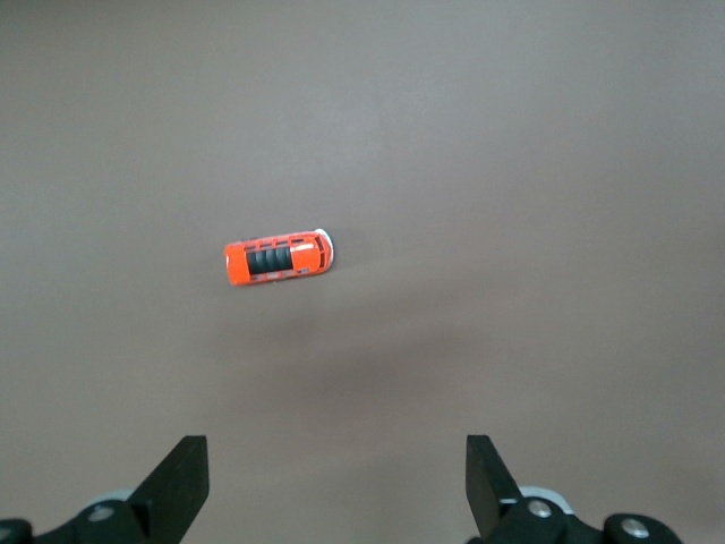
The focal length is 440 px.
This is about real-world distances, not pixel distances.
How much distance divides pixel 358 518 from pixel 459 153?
0.50 meters

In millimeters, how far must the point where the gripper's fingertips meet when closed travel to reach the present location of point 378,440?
452

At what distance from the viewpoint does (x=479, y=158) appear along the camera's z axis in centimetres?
52.8

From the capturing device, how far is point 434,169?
531mm

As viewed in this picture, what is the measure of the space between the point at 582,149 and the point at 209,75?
1.487 feet

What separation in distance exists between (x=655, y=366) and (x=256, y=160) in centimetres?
57.6

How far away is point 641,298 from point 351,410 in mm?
401

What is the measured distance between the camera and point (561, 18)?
0.50 m

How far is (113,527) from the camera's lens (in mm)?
99

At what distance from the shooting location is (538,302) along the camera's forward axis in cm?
55.8

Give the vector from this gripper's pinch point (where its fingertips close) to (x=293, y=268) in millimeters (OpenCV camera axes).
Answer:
(-72, -72, 336)

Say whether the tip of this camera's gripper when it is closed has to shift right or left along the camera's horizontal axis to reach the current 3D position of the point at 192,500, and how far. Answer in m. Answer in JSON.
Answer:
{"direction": "left", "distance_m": 0.045}

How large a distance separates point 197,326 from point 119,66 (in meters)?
0.32

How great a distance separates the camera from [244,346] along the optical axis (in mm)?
569

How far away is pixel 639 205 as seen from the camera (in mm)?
538

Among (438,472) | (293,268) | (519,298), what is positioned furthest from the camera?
(438,472)

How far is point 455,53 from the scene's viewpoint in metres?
0.51

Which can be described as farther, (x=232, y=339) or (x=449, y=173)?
(x=232, y=339)

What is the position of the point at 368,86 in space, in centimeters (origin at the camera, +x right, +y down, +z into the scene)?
(0.3, -22.3, 51.4)

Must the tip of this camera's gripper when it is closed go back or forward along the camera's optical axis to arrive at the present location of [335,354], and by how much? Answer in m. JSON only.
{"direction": "forward", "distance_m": 0.406}

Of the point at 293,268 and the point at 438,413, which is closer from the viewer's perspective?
the point at 293,268

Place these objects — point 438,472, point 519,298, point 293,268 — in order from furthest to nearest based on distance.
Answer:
point 438,472 → point 519,298 → point 293,268

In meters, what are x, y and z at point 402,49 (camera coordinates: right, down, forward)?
(0.043, -0.264, 0.507)

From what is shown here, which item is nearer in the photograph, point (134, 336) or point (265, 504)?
point (134, 336)

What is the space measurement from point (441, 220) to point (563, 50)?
241 mm

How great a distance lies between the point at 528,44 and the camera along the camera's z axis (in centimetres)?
50.7

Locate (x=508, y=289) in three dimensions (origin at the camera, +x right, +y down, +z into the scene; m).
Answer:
(0.180, 0.016, 0.555)
